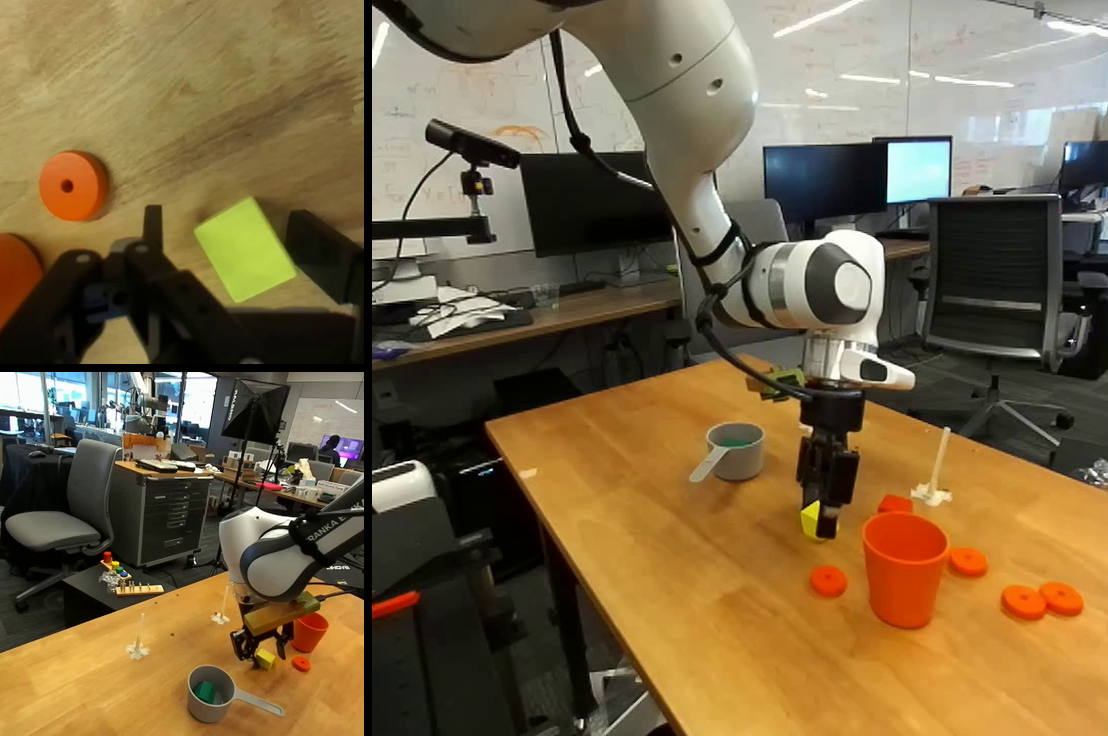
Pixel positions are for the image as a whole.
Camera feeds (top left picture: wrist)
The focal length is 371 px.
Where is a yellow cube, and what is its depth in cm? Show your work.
Location: (244, 250)
Edge pixels: (221, 212), (267, 289)
Size in the image = sqrt((267 - 221)^2 + (289 - 212)^2) = 90 px
True size: about 3.6 cm
Depth = focal length * true size / size in the image = 371 * 3.6 / 90 = 14.8 cm
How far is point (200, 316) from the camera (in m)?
0.085
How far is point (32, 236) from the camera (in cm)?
21.4
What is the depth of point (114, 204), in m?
0.194
